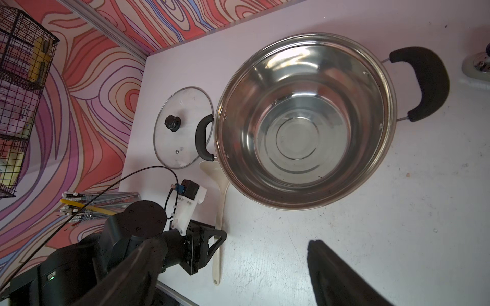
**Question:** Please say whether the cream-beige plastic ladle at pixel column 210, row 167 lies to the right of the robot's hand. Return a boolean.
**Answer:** False

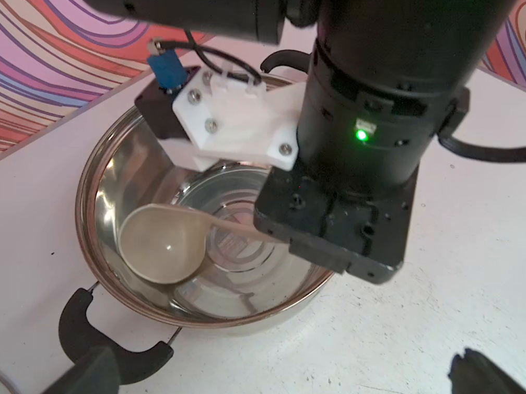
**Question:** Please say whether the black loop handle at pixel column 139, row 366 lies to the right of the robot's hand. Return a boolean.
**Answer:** False

